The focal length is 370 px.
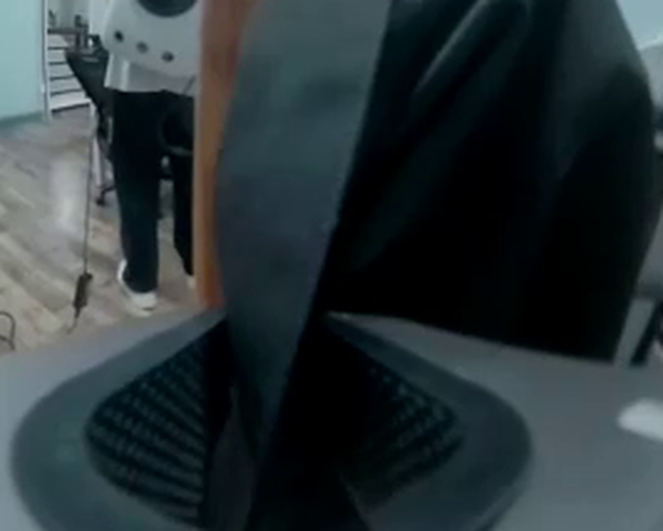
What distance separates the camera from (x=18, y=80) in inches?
104.21

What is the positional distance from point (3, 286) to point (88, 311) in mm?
444

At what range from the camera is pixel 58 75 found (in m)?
3.111

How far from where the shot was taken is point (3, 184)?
1.966 meters

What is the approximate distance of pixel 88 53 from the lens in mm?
1372

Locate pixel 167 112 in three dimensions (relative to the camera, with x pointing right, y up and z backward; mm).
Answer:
(-550, 490, -1097)

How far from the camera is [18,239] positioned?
5.308 feet

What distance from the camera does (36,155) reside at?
2.429 m

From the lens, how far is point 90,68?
54.77 inches

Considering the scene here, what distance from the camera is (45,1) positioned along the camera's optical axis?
245.6 centimetres

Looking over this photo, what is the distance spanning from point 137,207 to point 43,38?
3329 mm

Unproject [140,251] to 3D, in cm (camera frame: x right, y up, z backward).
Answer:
(-74.0, 1.9, -137.8)

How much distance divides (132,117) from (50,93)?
136.24 inches

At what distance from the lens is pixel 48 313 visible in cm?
133.9

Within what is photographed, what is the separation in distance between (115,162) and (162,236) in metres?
0.774

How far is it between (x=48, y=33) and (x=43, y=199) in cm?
245.4

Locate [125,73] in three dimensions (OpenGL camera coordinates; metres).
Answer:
(-0.653, 0.577, -0.952)

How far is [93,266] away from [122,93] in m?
0.967
